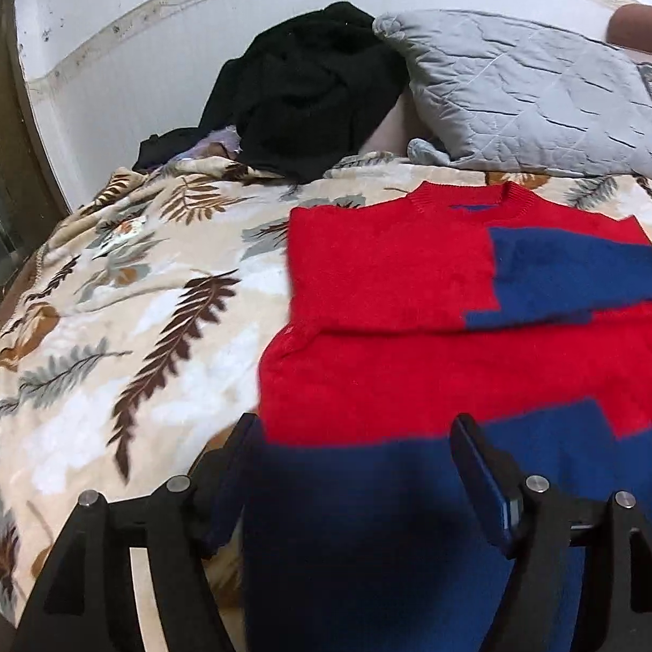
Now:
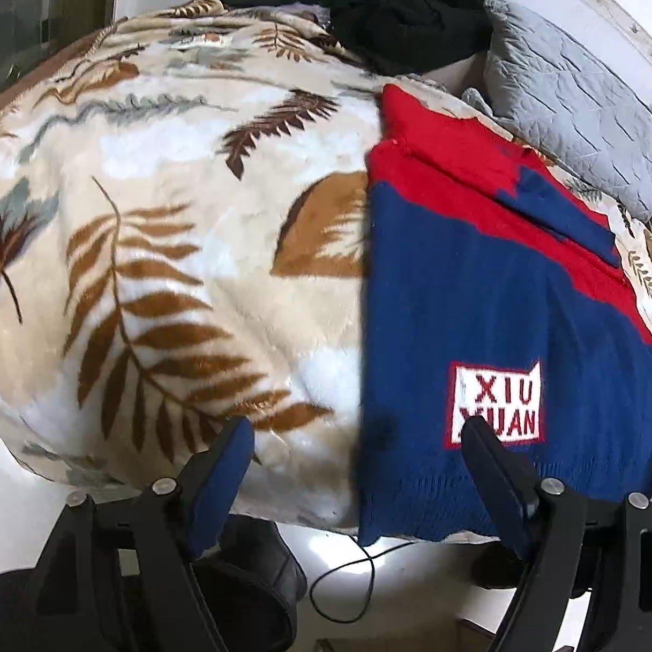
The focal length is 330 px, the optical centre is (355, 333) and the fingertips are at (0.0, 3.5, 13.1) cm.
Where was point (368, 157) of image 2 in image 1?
[260, 375]
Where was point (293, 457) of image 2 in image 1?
out of view
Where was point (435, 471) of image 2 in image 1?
out of view
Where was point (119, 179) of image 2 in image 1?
[47, 495]
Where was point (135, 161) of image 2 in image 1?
[52, 470]
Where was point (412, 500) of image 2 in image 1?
out of view
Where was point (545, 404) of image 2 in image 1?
out of view
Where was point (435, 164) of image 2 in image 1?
[357, 330]
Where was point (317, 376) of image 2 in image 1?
out of view
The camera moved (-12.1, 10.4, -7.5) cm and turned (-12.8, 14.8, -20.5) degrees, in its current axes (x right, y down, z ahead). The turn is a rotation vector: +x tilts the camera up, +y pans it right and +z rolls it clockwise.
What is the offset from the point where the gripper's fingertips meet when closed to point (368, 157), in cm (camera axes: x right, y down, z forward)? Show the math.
Match in image 1: (260, 375)
Lens distortion: noticeable, but triangulation still works here
Corrected for the turn = (260, 375) rotated by (12.8, -14.8, 20.5) degrees = (162, 245)
Disparity in x = 162 - 368 = -206 px
Pixels from centre = 162 - 355 = -193 px
Depth = (focal length * move right - pixels from centre * move ahead) / disparity = (330 * (-12.1) - (-193) * (-7.5)) / (-206) = (-3993 - 1447.5) / (-206) = -5440.5 / (-206) = 26.4 cm
Right of the camera: about 1.2 cm
Down from the camera: about -15.7 cm
From the fingertips = (right, down, depth) - fingertips = (1.2, -15.7, 26.4) - (0.0, 3.5, 13.1) = (1.2, -19.2, 13.3) cm
Is that point where the fingertips would close? no
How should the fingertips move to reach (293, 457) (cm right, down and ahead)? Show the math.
Match in image 1: out of view, so can't triangulate
Depth: about 13.8 cm
Right of the camera: about -2.8 cm
Down from the camera: about 5.5 cm
From the fingertips = (right, down, depth) - fingertips = (-2.8, 5.5, 13.8) - (0.0, 3.5, 13.1) = (-2.8, 2.0, 0.7) cm
Is that point where the fingertips would close? no
